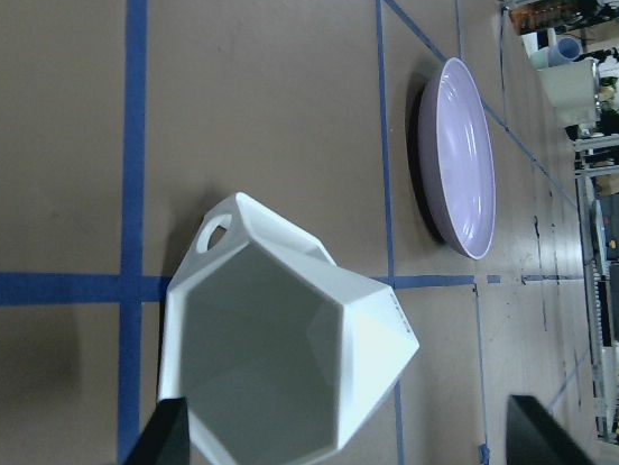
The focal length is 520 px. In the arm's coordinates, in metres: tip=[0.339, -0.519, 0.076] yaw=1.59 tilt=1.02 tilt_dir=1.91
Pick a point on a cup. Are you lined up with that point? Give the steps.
Cup: pixel (284, 384)
Spot straight below the gripper: (312, 399)
Error right in the picture ≈ 0.000 m
Error up in the picture ≈ 0.004 m
Picture right, in the arm's axes = (cos(yaw), sin(yaw)) = (cos(1.59), sin(1.59)) = (-0.019, 1.000)
Picture up, in the arm's axes = (-sin(yaw), cos(yaw)) = (-1.000, -0.019)
Move = error right · picture right + error up · picture up = 0.000 · (-0.019, 1.000) + 0.004 · (-1.000, -0.019) = (-0.004, 0.000) m
New position = tip + move = (0.339, -0.519) + (-0.004, 0.000) = (0.335, -0.519) m
Distance to move = √((-0.004)² + 0.000²) = 0.004 m
Lined up (within 0.02 m)? 0.004 < 0.02, so yes
